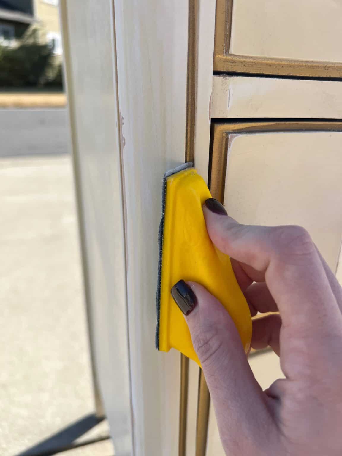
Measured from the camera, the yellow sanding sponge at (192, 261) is 27.3 cm away.
